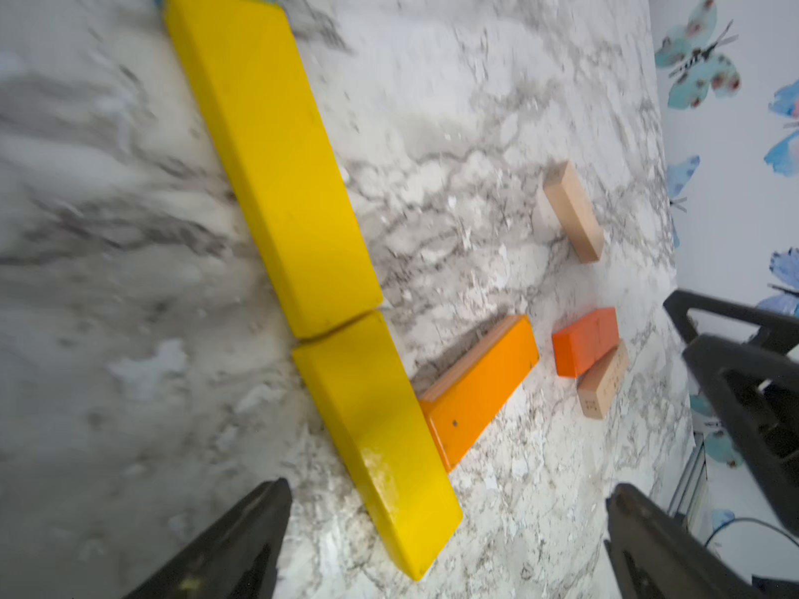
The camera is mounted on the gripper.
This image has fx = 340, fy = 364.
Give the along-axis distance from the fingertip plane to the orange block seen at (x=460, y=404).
Estimated 0.053 meters.
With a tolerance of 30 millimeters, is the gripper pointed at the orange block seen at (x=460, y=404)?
yep
